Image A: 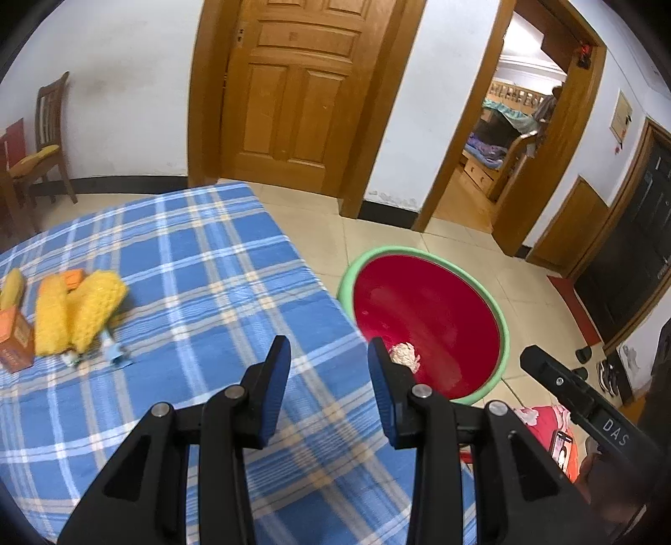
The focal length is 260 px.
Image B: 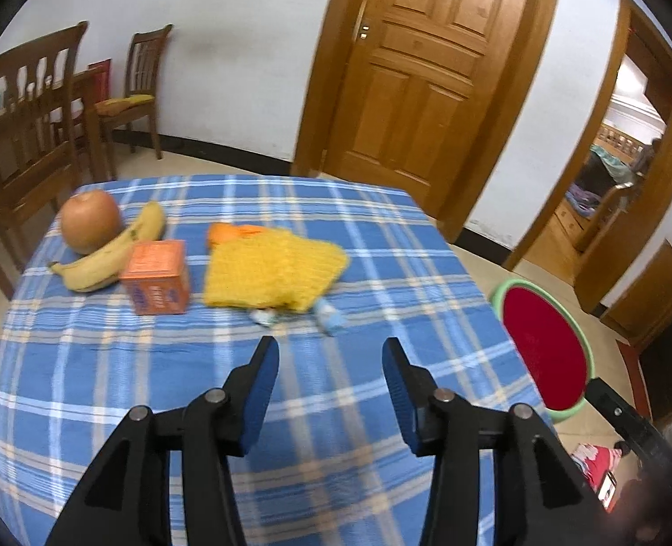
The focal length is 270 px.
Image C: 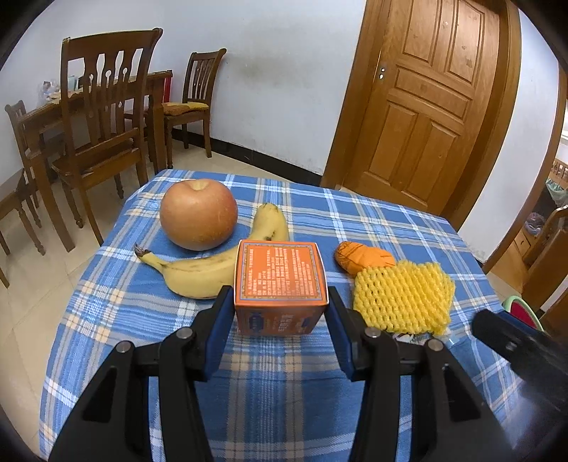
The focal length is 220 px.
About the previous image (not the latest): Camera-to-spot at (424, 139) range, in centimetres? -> 131.4cm
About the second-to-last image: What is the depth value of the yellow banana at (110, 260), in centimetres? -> 17.7cm
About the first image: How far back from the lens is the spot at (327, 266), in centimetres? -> 111.4cm
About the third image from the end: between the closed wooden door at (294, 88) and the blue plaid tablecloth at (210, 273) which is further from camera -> the closed wooden door
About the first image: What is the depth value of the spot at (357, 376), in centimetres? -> 20.1cm
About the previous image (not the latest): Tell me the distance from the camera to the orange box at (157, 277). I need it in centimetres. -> 16.6cm
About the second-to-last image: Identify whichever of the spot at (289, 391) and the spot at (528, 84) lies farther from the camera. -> the spot at (528, 84)
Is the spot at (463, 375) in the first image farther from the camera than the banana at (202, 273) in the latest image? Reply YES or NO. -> YES
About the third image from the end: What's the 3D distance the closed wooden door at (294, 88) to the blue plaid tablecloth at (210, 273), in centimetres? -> 131.2cm
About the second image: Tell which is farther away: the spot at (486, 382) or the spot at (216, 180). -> the spot at (216, 180)
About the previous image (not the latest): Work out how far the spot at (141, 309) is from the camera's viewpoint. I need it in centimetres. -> 17.8cm
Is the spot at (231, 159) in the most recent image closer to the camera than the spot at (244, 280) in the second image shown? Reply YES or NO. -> NO
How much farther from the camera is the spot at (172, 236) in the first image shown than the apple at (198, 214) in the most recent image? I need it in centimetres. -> 9.8cm
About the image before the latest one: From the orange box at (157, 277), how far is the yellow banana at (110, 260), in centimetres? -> 7.0cm
